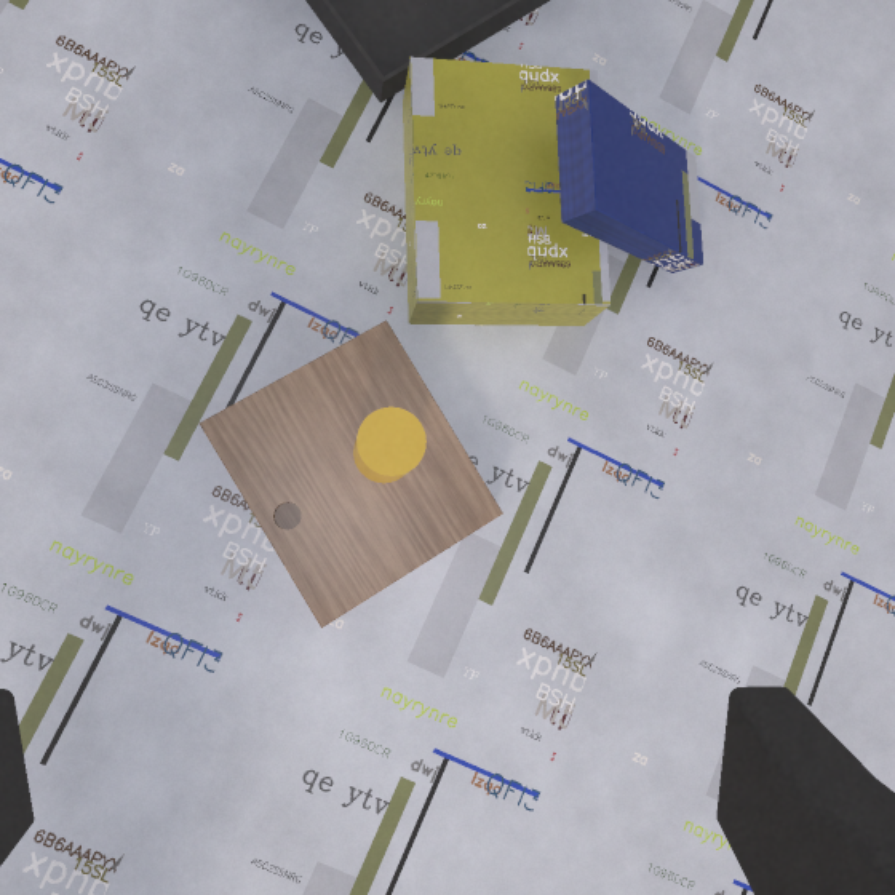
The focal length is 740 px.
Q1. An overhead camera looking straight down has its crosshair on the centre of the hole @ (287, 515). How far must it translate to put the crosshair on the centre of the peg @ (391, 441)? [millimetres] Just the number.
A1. 52

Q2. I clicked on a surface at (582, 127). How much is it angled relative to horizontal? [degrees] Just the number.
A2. 53

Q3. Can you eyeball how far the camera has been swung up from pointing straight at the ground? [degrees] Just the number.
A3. 11

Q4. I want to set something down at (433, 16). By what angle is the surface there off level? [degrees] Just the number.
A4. 0

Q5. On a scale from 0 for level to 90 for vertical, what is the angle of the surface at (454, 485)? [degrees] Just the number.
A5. 0

